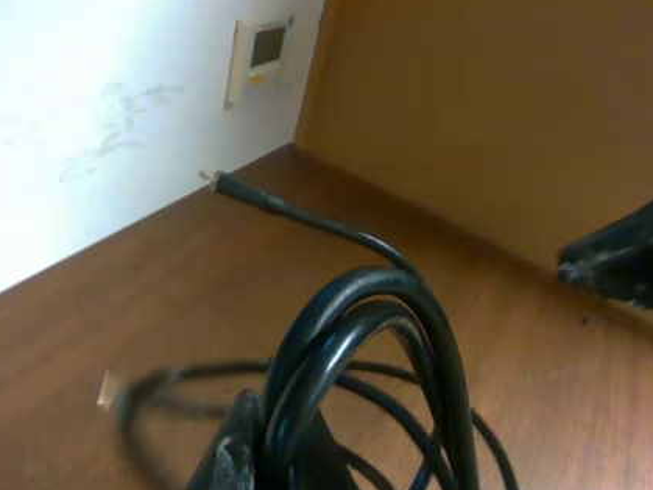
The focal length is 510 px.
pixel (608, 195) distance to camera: 77.4 cm.
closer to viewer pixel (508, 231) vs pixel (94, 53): Pixel (94, 53).
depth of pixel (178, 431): 47.8 cm.
